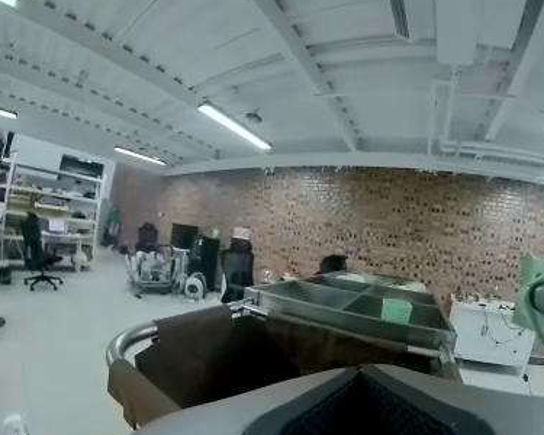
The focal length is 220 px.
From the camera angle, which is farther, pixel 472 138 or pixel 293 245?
pixel 293 245

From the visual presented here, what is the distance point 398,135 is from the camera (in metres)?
2.590

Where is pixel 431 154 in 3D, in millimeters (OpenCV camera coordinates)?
(2003, -916, 2327)

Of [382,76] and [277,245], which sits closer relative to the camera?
[382,76]

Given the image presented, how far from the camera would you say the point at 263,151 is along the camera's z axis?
4011mm

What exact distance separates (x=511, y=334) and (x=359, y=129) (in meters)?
3.158

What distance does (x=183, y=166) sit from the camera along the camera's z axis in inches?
208.67

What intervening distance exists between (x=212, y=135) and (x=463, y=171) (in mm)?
4060

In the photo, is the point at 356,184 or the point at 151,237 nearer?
the point at 356,184

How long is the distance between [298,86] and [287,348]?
2.584m

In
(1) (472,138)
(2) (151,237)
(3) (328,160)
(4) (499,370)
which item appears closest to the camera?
(4) (499,370)

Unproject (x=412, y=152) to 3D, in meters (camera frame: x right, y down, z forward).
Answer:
(1.841, -0.959, 2.539)

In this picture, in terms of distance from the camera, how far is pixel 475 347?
133.6 centimetres

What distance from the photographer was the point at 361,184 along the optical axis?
288.5 centimetres

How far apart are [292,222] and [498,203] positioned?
116.14 inches

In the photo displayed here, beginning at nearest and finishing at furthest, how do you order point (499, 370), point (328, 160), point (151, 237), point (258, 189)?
point (499, 370) → point (328, 160) → point (258, 189) → point (151, 237)

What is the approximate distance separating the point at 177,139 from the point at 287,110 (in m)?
2.344

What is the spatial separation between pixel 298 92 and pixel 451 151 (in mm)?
1979

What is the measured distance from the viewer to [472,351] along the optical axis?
1.347m

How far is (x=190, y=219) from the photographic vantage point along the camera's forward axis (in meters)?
4.846

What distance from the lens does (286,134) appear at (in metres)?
3.429

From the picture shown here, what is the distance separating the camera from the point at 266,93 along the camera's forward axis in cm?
259.0

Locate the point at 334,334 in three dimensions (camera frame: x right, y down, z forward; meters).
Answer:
(0.097, 0.199, 0.329)
